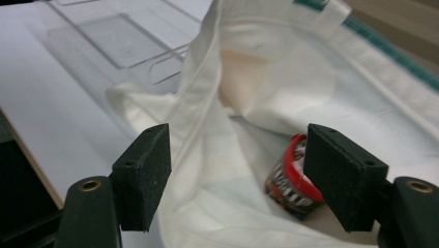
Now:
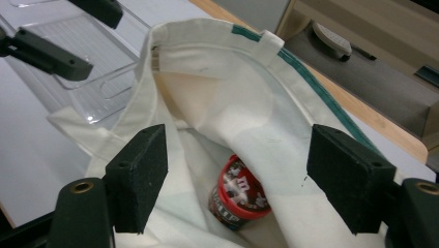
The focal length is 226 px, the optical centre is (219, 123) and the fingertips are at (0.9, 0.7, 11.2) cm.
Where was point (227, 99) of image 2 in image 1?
[280, 81]
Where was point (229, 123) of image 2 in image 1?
[286, 103]
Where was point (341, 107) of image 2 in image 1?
[424, 73]
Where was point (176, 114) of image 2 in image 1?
[224, 100]
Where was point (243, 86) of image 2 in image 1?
[299, 64]
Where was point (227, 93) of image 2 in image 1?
[279, 74]
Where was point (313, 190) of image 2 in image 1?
[405, 162]
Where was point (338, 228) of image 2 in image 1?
out of view
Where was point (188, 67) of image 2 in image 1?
[244, 44]
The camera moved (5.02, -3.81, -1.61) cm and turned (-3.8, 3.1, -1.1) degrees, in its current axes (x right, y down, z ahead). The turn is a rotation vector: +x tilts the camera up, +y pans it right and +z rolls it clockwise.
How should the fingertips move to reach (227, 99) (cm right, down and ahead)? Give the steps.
Same point in image 1: (280, 81)
Lens distortion: small
With the camera's turn undone = (280, 81) rotated by (3.8, -3.1, 1.1) degrees = (269, 67)
Disparity in x = 269 - 227 = 42 px
Pixels from centre = 269 - 219 = 50 px
Depth = (focal length · move right - pixels from centre · move ahead) / disparity = (226 · 5.02 - 50 · (-1.61)) / 42 = (1134.52 - (-80.5)) / 42 = 1215.02 / 42 = 28.9 cm
Right of the camera = (x - centre x) · depth / focal length = (227 - 219) · 28.9 / 226 = 1.0 cm
Down from the camera = (y - centre y) · depth / focal length = (99 - 123) · 28.9 / 226 = -3.1 cm
Offset = (right, down, depth) - fingertips = (1.0, -3.1, 28.9) - (0.9, 0.7, 11.2) = (0.1, -3.8, 17.7) cm
Is that point where the fingertips would close? no
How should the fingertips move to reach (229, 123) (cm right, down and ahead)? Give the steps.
Same point in image 1: (286, 103)
Lens distortion: small
With the camera's turn undone = (286, 103) rotated by (3.8, -3.1, 1.1) degrees = (274, 89)
Disparity in x = 274 - 229 = 45 px
Pixels from centre = 274 - 219 = 55 px
Depth = (focal length · move right - pixels from centre · move ahead) / disparity = (226 · 5.02 - 55 · (-1.61)) / 45 = (1134.52 - (-88.55)) / 45 = 1223.07 / 45 = 27.2 cm
Right of the camera = (x - centre x) · depth / focal length = (229 - 219) · 27.2 / 226 = 1.2 cm
Down from the camera = (y - centre y) · depth / focal length = (123 - 123) · 27.2 / 226 = 0.0 cm
Offset = (right, down, depth) - fingertips = (1.2, 0.0, 27.2) - (0.9, 0.7, 11.2) = (0.3, -0.7, 16.0) cm
Is that point where the fingertips would close? no
